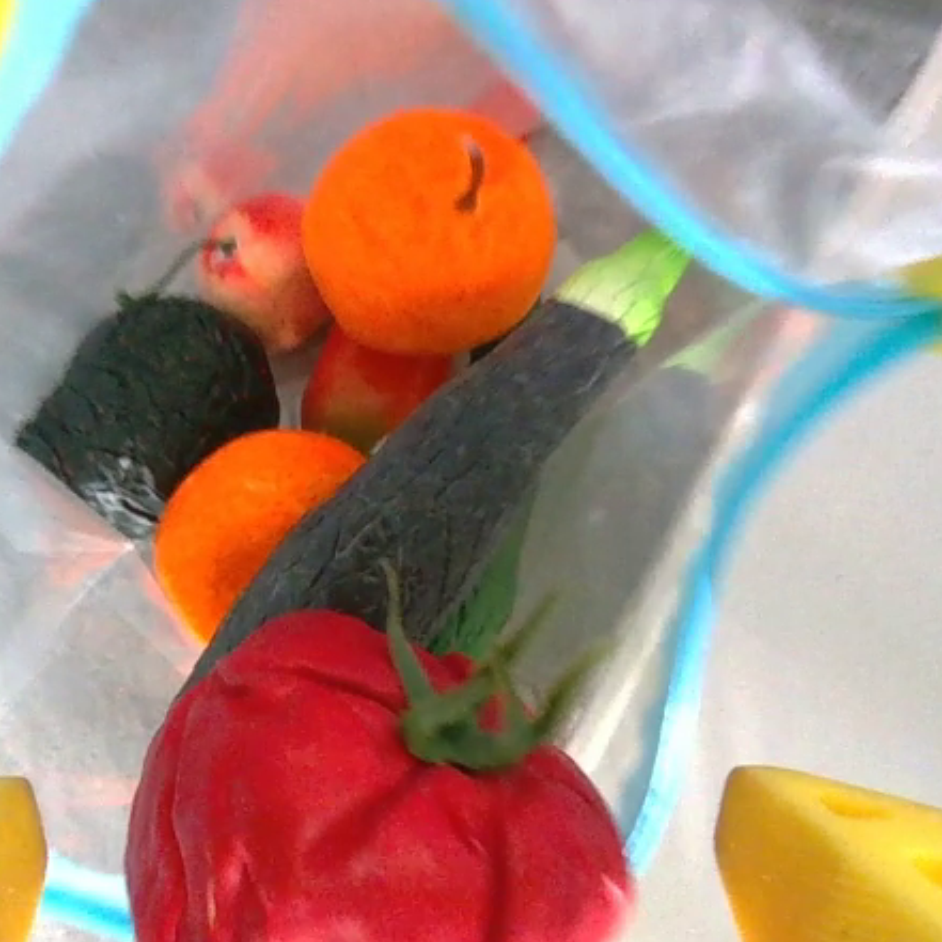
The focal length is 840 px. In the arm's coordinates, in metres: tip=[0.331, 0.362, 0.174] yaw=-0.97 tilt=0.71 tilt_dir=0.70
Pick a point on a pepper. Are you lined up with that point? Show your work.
Pepper: pixel (370, 840)
Spot straight below the gripper: (390, 804)
Offset right in the image ≈ -0.003 m
Offset up in the image ≈ -0.004 m
Image right, in the arm's axes = (cos(yaw), sin(yaw)) = (cos(-0.97), sin(-0.97)) = (0.565, -0.825)
Image up, in the arm's axes = (-sin(yaw), cos(yaw)) = (0.825, 0.565)
Move = offset right × image right + offset up × image up = -0.003 × (0.565, -0.825) + (-0.004) × (0.825, 0.565) = (-0.005, 0.000) m
New position = tip + move = (0.331, 0.362) + (-0.005, 0.000) = (0.326, 0.362) m
Distance to move = √((-0.005)² + 0.000²) = 0.005 m
Lined up (within 0.02 m)? 0.005 < 0.02, so yes
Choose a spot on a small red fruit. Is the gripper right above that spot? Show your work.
Small red fruit: pixel (259, 274)
Spot straight below the gripper: (390, 804)
Offset right in the image ≈ -0.041 m
Offset up in the image ≈ 0.131 m
Image right, in the arm's axes = (cos(yaw), sin(yaw)) = (cos(-0.97), sin(-0.97)) = (0.565, -0.825)
Image up, in the arm's axes = (-sin(yaw), cos(yaw)) = (0.825, 0.565)
Move = offset right × image right + offset up × image up = -0.041 × (0.565, -0.825) + 0.131 × (0.825, 0.565) = (0.085, 0.108) m
New position = tip + move = (0.331, 0.362) + (0.085, 0.108) = (0.416, 0.470) m
Distance to move = √(0.085² + 0.108²) = 0.137 m
Lined up (within 0.02 m)? 0.137 ≥ 0.02, so no
